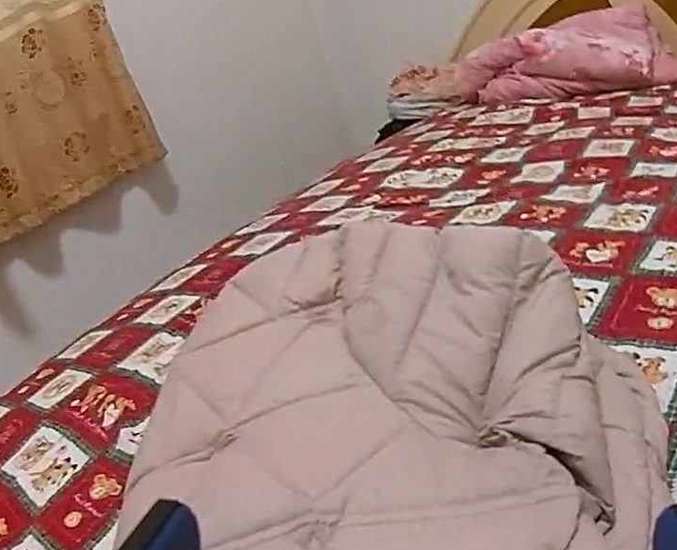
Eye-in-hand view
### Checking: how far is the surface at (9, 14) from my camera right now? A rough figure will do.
129 centimetres.

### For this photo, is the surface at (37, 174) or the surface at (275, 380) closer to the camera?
The surface at (275, 380).

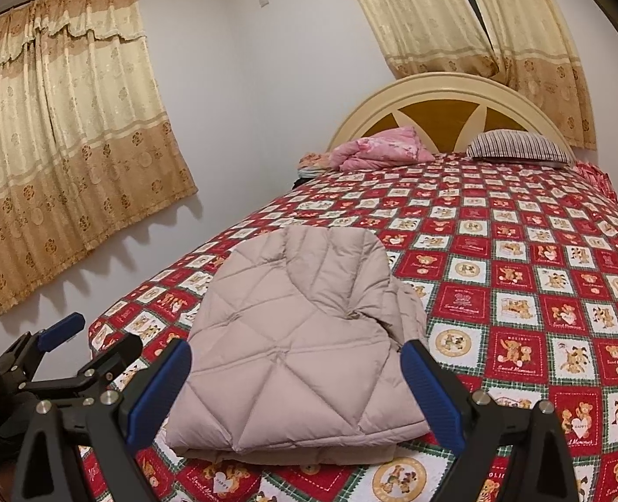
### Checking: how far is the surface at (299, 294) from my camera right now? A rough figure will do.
31 centimetres.

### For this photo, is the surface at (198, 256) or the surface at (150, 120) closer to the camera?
The surface at (198, 256).

